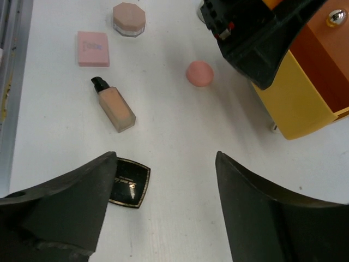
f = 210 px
Still short of the pink rectangular compact at pixel (93, 48) after the jaws advance 20 cm straight ahead? Write 1 for yes and 0 for no.
Answer: 1
Quick one: lateral offset from the jaws to the pink rectangular compact at pixel (93, 48), in cm?
Answer: 14.6 cm left
Which direction and how far sideways to align the fingertips with the pink octagonal compact at pixel (129, 18), in cm?
Answer: 8.6 cm left
Where along the depth axis is the black square compact at pixel (130, 182), counting from the camera, in cm?
Answer: 31.1 cm
In this wrist-cam shot, is the black square compact at pixel (130, 182) right of the fingers? Write 1 for yes and 0 for no.
Answer: 0
Teleop check — nudging the hand 90 cm forward, would it still be short of the pink octagonal compact at pixel (129, 18)? Write 1 for yes and 0 for no.
Answer: 0
Which way, and how far, should the hand shift sideways to be centered on the tan black-capped bottle at pixel (113, 105), in cm?
Answer: 9.1 cm left
Forward distance along the tool axis, fingertips to the tan black-capped bottle at pixel (113, 105), in cm?
Answer: 16.5 cm
